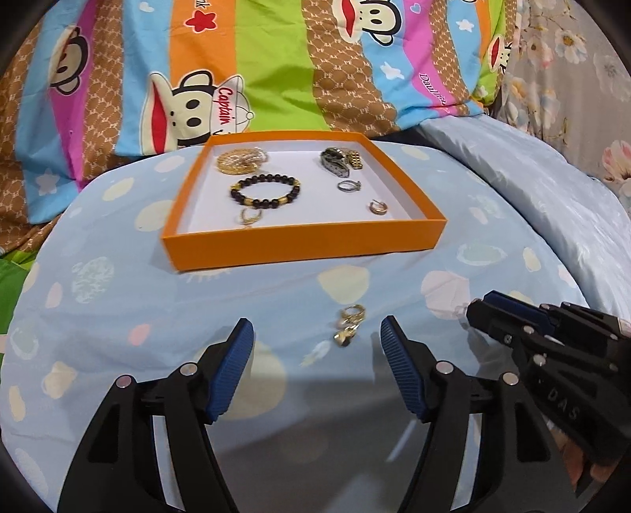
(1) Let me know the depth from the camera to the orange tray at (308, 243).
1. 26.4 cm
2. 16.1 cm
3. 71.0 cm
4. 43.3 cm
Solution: 2
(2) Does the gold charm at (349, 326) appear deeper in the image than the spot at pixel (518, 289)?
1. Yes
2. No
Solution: 2
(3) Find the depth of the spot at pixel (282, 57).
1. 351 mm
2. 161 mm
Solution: 1
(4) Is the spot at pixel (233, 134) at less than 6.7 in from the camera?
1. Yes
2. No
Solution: 2
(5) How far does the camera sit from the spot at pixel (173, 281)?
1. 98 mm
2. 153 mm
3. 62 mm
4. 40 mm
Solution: 2
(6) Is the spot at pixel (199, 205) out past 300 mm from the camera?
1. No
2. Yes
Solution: 1
